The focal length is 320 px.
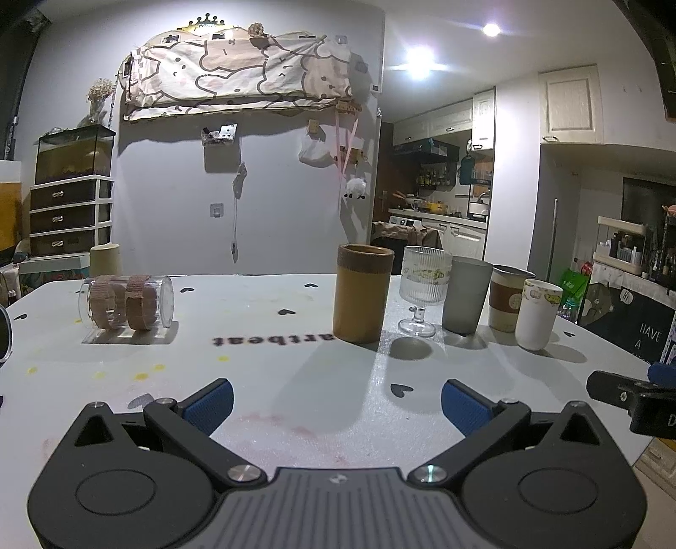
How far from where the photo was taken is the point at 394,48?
1.458m

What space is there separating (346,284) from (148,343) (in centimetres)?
26.5

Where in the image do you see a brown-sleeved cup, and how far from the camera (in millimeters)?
[507, 298], 464 millimeters

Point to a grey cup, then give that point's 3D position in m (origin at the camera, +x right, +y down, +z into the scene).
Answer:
(467, 296), at (0.197, -0.018, 0.448)

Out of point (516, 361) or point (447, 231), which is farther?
point (447, 231)

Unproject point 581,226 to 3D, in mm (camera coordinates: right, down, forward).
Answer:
(1687, -562, 1637)

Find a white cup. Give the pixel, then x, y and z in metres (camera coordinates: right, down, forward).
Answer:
(539, 315), at (0.295, 0.010, 0.392)

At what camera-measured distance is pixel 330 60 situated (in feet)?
3.331

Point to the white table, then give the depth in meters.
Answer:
(296,380), 0.312 meters

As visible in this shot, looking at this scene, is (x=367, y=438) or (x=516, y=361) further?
(x=516, y=361)

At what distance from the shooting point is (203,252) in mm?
1201

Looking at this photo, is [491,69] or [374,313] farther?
[491,69]

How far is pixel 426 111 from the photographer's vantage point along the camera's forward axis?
2.554 meters

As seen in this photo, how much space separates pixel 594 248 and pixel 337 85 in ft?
6.070

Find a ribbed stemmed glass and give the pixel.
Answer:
(423, 292)

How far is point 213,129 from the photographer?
103.5 centimetres

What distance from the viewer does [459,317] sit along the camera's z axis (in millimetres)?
463

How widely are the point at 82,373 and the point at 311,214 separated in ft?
3.727

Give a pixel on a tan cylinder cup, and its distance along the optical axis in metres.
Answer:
(363, 294), 0.390 metres

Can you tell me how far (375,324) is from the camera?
1.358 feet

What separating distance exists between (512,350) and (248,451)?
389 millimetres

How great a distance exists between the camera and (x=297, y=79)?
3.376 ft

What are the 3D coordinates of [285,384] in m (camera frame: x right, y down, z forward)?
(-0.051, 0.076, 0.304)
